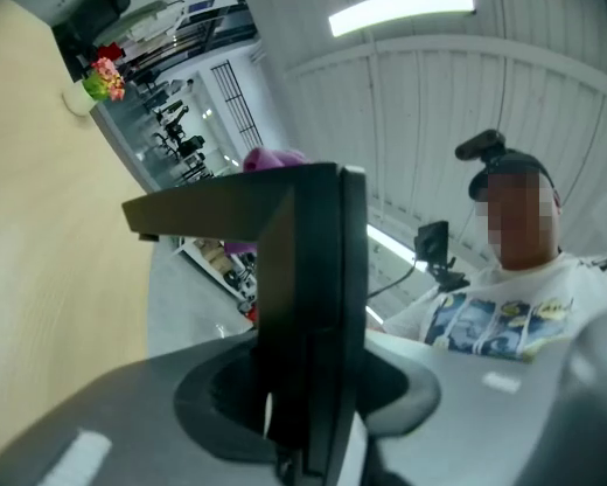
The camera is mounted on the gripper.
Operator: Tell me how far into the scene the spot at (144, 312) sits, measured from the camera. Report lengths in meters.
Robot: Estimated at 0.284 m.
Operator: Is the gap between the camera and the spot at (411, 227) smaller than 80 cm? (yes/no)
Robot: No.
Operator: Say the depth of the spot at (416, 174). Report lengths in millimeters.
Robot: The depth is 1665 mm.
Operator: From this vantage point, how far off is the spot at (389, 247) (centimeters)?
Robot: It's roughly 222.1 cm from the lens.
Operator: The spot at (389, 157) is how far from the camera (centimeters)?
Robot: The spot at (389, 157) sits about 182.5 cm away.
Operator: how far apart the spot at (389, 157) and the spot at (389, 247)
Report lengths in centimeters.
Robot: Around 113.0 cm, point to point.
